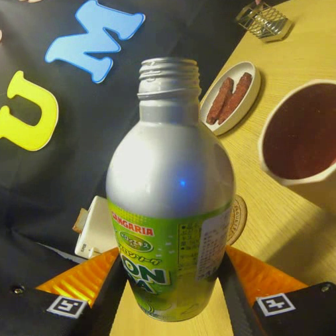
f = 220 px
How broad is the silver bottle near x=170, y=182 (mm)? 56 mm
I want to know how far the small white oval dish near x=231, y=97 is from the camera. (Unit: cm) 43.2 cm
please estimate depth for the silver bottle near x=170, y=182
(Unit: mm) 80 mm
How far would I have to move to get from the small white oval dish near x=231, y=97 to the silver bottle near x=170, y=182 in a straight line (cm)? 41.0 cm
